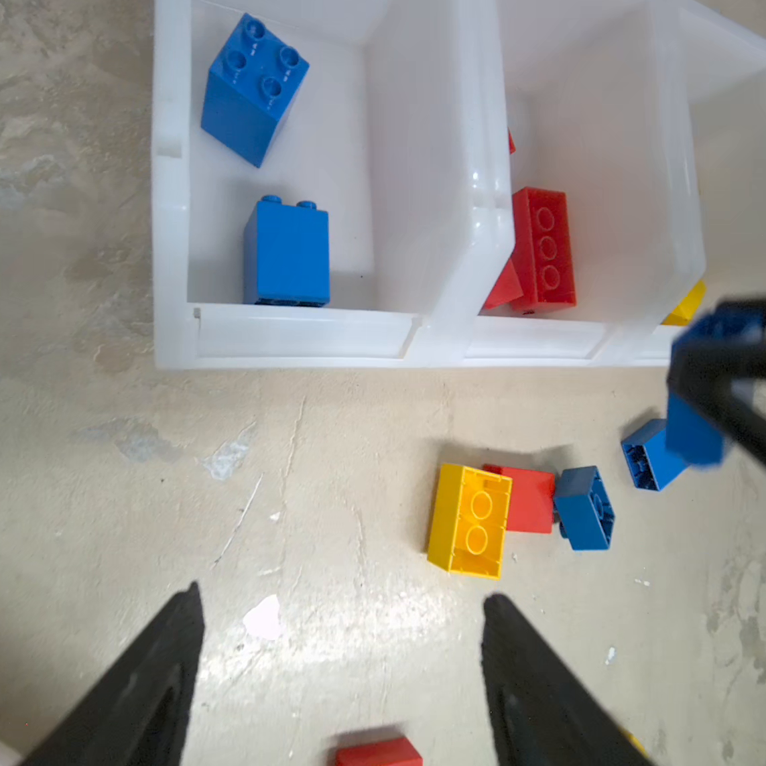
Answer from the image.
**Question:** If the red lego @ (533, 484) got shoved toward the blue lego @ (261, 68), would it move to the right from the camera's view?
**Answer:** no

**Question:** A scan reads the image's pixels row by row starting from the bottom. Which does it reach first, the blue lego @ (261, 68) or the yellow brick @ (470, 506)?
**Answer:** the yellow brick

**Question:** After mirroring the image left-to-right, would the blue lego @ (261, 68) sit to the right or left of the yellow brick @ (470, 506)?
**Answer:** right

